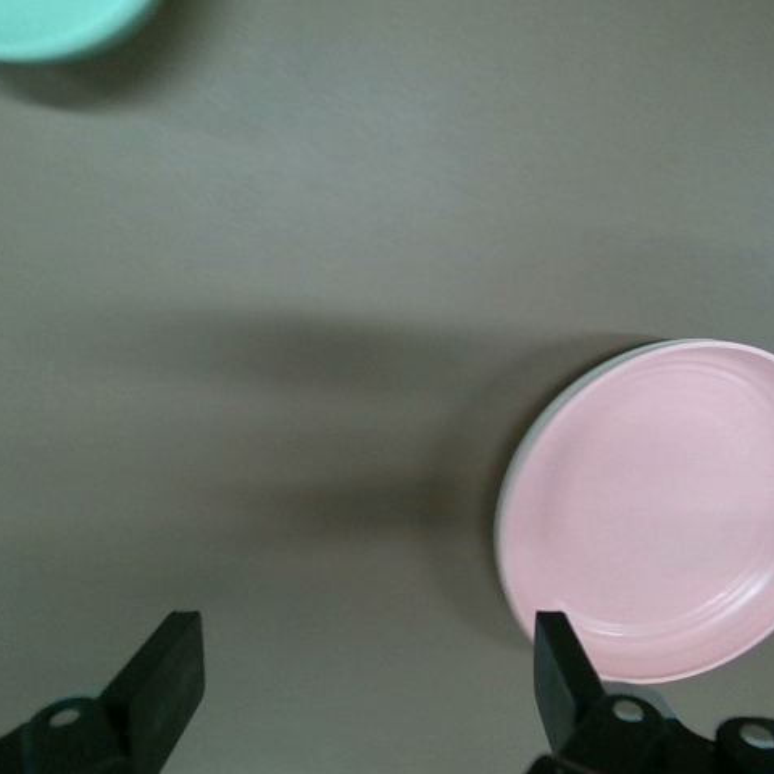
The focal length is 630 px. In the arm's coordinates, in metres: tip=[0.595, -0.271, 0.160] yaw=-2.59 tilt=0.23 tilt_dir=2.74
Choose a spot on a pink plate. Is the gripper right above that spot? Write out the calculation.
Pink plate: at (673, 508)
Spot straight below the gripper: (343, 427)
Gap right in the image ≈ 0.184 m
Gap up in the image ≈ -0.058 m
Image right, in the arm's axes = (cos(yaw), sin(yaw)) = (cos(-2.59), sin(-2.59)) = (-0.852, -0.524)
Image up, in the arm's axes = (-sin(yaw), cos(yaw)) = (0.524, -0.852)
Move = gap right × image right + gap up × image up = 0.184 × (-0.852, -0.524) + (-0.058) × (0.524, -0.852) = (-0.187, -0.047) m
Target = tip + move = (0.595, -0.271) + (-0.187, -0.047) = (0.408, -0.318) m
Length of the move = √((-0.187)² + (-0.047)²) = 0.193 m
Lined up (within 0.02 m)? 0.193 ≥ 0.02, so no
